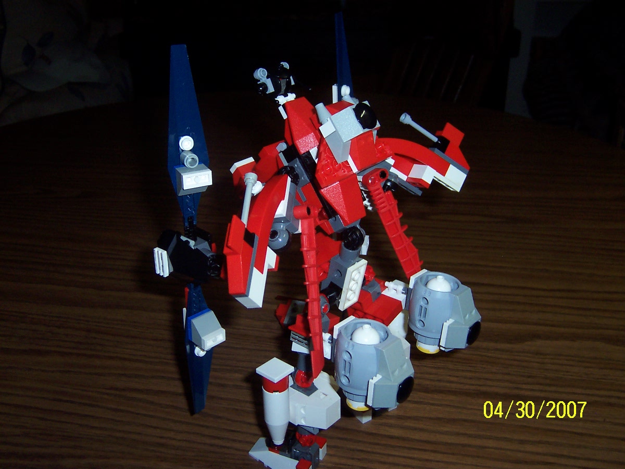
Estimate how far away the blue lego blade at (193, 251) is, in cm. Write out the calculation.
Endpoints: (170, 57), (207, 389)
Actual size ≈ 19.6 cm
Apparent size = √((207 - 170)² + (389 - 57)²) = 334 px
Focal length ≈ 650 px
Distance from the camera = focal length · actual size / apparent size = 650 · 19.6 / 334 = 38.1 cm
